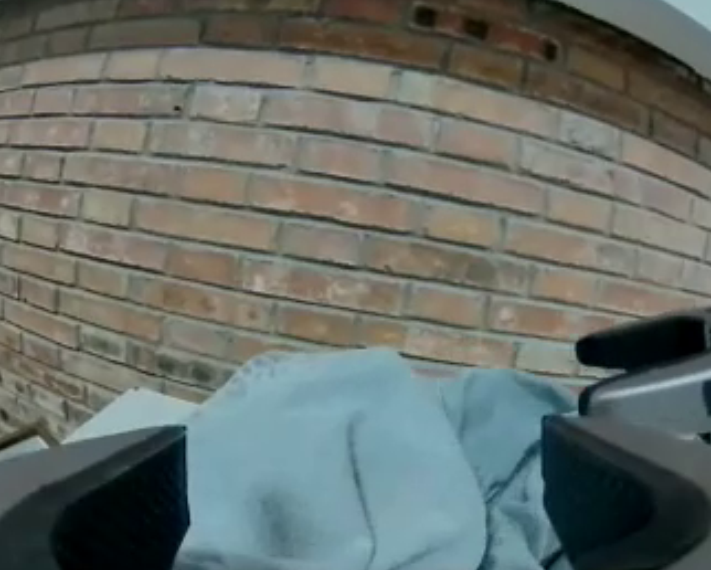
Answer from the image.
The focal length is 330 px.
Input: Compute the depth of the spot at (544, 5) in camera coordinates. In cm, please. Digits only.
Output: 36.7
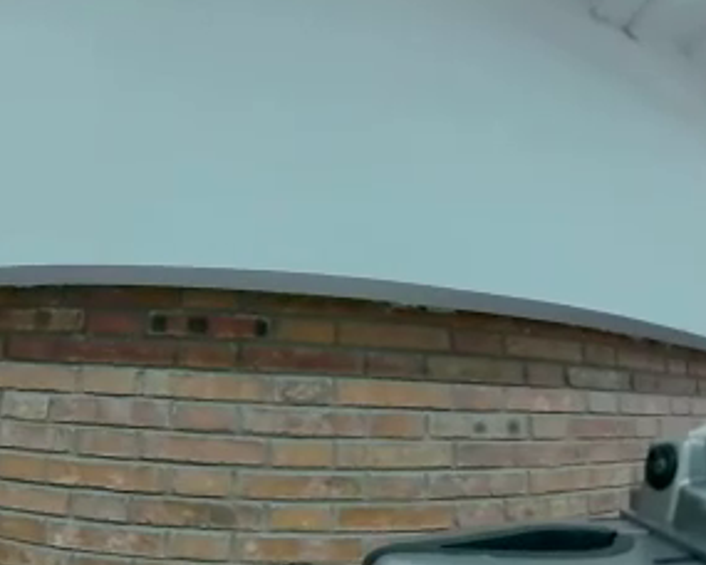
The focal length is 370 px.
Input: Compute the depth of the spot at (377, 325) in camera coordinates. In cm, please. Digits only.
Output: 73.2
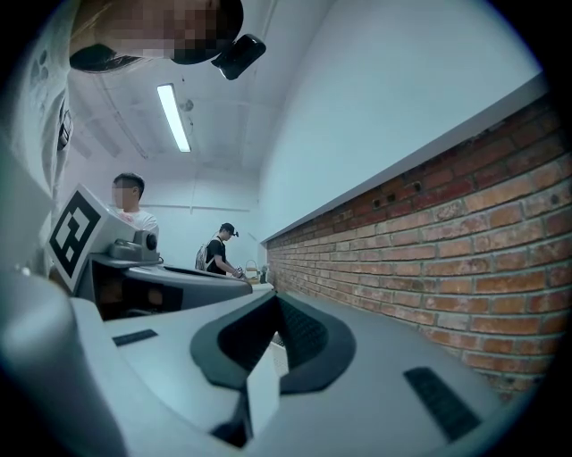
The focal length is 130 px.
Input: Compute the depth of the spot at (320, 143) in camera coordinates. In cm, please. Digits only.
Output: 71.4
